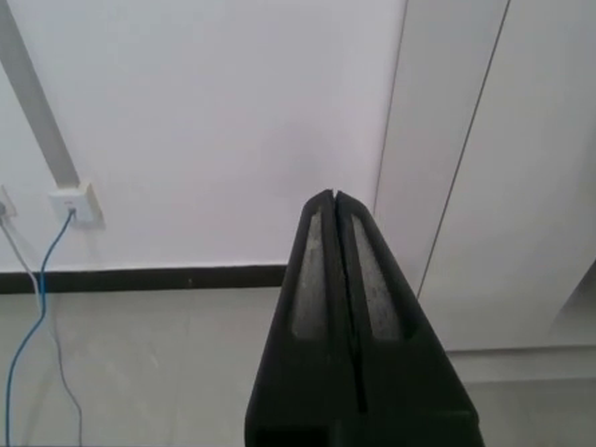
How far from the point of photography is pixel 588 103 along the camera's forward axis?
1.273 feet

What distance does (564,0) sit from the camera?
32.4 cm

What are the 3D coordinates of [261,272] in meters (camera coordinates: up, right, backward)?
(-0.094, -0.075, -0.846)

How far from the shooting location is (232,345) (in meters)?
0.792

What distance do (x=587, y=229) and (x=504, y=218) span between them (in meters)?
0.113

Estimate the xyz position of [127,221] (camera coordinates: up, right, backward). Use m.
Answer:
(0.004, -0.296, -0.748)

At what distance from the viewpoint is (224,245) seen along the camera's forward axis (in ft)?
2.639

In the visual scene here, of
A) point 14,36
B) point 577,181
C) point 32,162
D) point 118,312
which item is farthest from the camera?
point 118,312

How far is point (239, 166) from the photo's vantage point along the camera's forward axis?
2.273ft

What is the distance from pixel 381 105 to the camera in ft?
2.102

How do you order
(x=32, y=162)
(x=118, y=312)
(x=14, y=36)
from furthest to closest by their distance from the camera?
(x=118, y=312), (x=32, y=162), (x=14, y=36)

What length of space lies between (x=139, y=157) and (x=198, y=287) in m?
0.297

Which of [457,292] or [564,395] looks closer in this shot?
[457,292]

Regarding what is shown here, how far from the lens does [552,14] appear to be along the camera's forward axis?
330 mm

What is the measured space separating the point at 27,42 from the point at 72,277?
436 millimetres

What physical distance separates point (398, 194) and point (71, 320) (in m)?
0.638

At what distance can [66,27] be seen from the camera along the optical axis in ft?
1.776

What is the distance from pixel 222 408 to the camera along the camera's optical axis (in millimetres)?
721

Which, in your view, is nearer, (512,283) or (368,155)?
(512,283)

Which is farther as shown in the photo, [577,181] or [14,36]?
[14,36]

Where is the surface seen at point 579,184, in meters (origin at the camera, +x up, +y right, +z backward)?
(0.041, 0.291, -0.453)

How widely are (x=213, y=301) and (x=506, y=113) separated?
632 millimetres

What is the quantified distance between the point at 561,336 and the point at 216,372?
579mm
